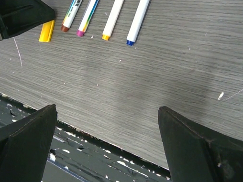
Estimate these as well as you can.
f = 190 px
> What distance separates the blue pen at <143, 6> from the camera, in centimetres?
19.5 cm
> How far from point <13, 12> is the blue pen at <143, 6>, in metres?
0.143 m
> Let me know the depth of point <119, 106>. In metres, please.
0.231 m
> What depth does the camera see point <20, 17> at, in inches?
8.2 in
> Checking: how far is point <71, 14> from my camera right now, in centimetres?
23.3 cm
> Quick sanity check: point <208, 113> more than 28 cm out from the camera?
no
